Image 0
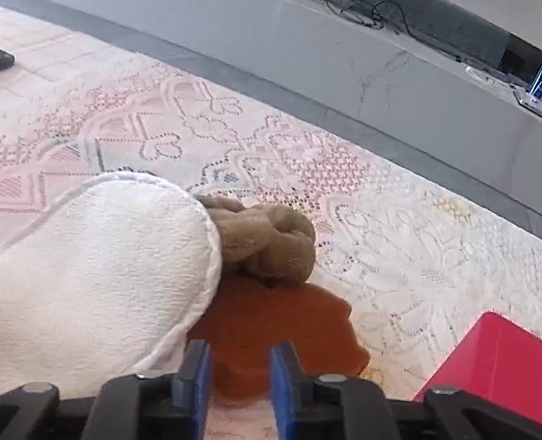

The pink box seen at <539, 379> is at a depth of 190 millimeters.
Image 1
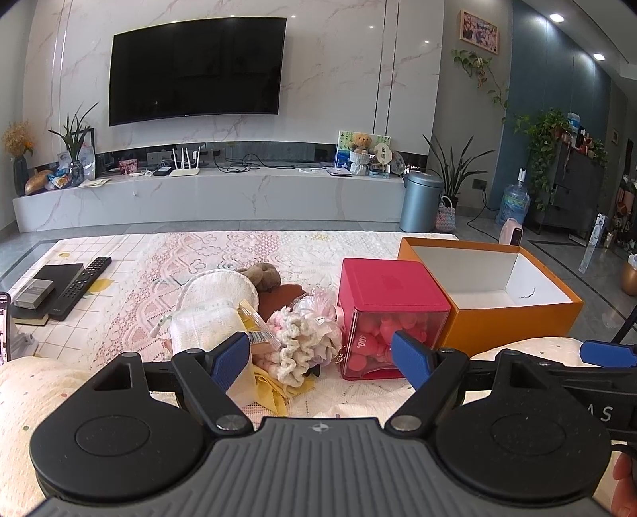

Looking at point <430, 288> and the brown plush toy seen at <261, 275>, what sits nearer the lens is point <430, 288>.
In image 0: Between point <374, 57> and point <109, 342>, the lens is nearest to point <109, 342>.
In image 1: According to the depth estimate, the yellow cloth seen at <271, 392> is 323 millimeters from the camera.
